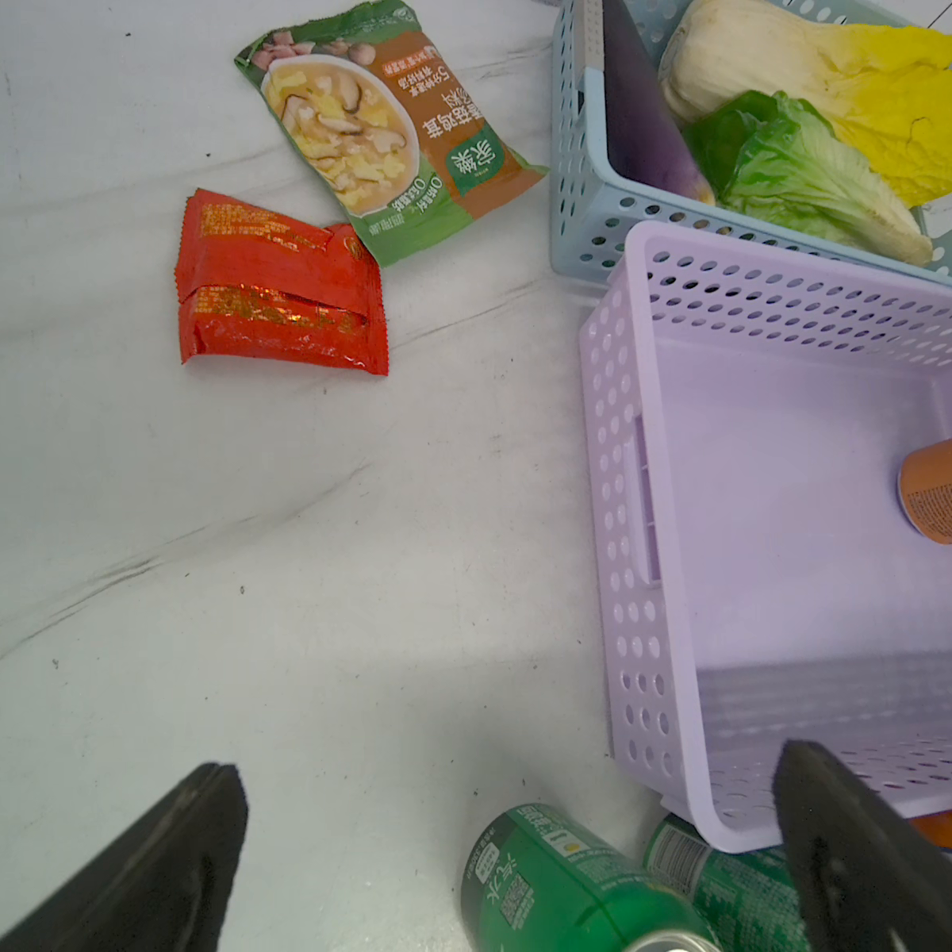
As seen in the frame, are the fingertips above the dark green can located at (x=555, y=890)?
Yes.
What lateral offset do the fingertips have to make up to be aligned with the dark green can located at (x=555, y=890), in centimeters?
2.8 centimeters to the right.
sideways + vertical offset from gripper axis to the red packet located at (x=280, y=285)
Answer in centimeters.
9.2 centimeters to the left, 4.9 centimeters up.
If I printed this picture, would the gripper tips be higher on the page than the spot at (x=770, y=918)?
Yes.
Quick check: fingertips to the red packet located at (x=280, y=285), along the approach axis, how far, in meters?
0.206 meters.
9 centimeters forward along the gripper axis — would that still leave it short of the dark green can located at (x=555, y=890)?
No.
